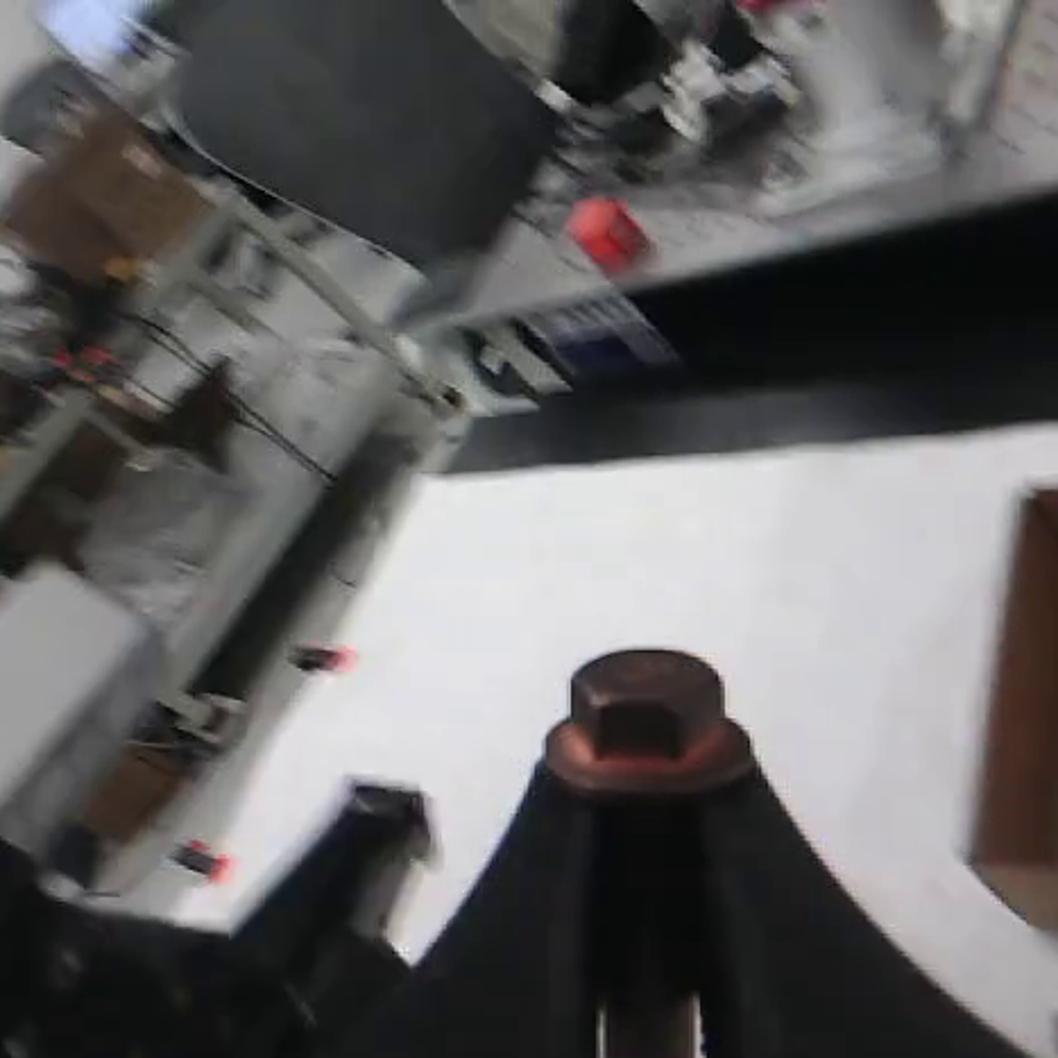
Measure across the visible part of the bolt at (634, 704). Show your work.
Physical size ≈ 1.4 cm
Edges: (572, 704), (723, 704)
Apparent size = 723 - 572 = 151 px
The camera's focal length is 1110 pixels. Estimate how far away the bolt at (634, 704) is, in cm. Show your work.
Depth = focal length * physical size / apparent size = 1110 * 1.4 / 151 = 10.3 cm
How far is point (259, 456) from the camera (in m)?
2.190
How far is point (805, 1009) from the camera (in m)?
0.072
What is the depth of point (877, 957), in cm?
7.9
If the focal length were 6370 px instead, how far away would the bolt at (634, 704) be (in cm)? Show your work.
Depth = focal length * physical size / apparent size = 6370 * 1.4 / 151 = 59.1 cm
